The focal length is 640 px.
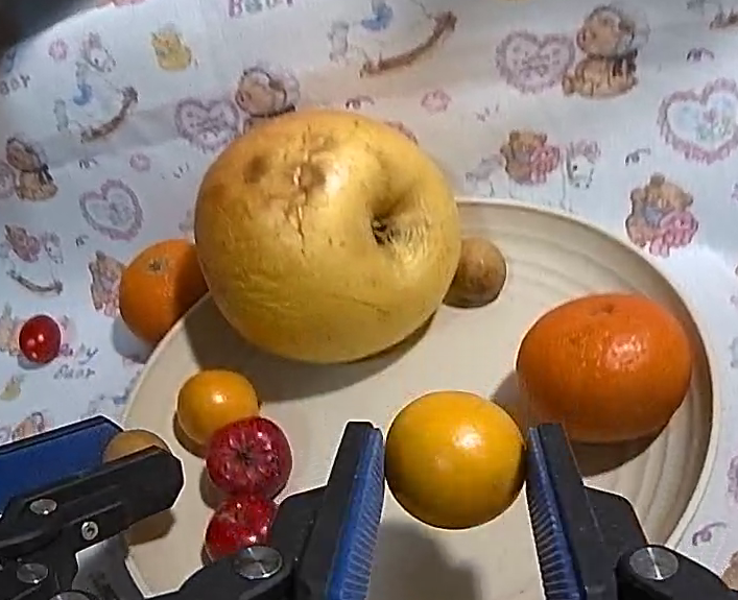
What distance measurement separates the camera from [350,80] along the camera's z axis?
0.753ft

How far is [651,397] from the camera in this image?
0.507 feet

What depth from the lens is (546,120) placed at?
0.231 meters

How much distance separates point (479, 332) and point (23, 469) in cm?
16.1

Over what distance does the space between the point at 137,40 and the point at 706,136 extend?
227mm

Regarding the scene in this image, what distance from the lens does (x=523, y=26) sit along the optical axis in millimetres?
206

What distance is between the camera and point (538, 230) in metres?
0.238

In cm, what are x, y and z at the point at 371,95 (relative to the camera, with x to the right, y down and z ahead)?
(0.0, -7.7, 23.3)

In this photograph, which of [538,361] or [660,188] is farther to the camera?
[660,188]

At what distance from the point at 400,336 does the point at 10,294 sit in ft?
0.830

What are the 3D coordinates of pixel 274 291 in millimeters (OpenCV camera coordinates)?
(-28, -2, 191)

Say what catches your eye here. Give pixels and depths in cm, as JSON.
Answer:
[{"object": "yellow-orange fruit", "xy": [455, 458], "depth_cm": 11.8}, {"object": "mandarin", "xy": [604, 366], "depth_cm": 15.9}, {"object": "plate", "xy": [705, 406], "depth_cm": 15.6}]

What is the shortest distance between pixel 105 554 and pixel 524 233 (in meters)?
0.198

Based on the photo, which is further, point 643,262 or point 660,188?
point 660,188

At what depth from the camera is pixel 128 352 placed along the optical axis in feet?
0.952

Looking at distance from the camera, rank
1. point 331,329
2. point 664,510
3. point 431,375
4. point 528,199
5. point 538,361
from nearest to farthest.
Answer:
point 664,510 → point 538,361 → point 331,329 → point 431,375 → point 528,199

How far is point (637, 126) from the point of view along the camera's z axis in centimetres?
22.5

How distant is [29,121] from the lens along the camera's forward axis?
258 mm
